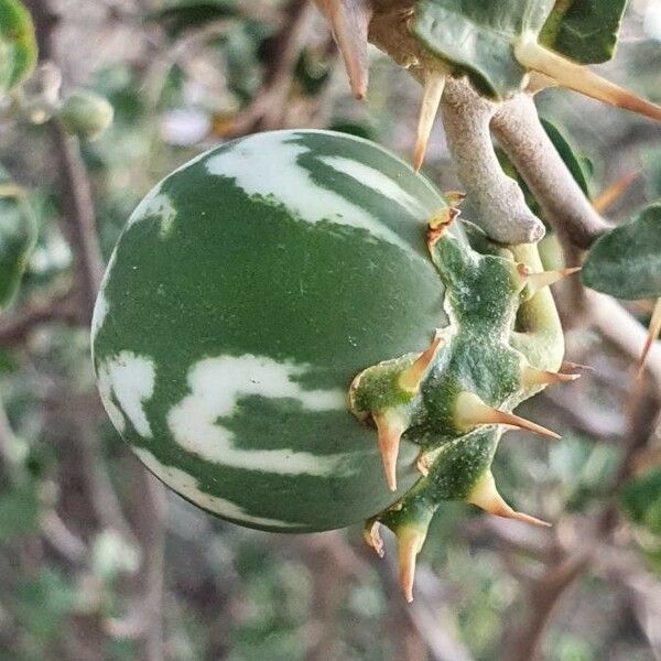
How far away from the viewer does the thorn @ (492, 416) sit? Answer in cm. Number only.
11.3
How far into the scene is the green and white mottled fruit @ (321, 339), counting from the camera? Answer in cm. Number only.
11.5
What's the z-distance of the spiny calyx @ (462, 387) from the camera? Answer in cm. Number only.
11.4
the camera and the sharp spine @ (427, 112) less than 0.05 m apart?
no
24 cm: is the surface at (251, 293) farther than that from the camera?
no
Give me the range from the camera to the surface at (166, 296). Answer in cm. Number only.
11.8
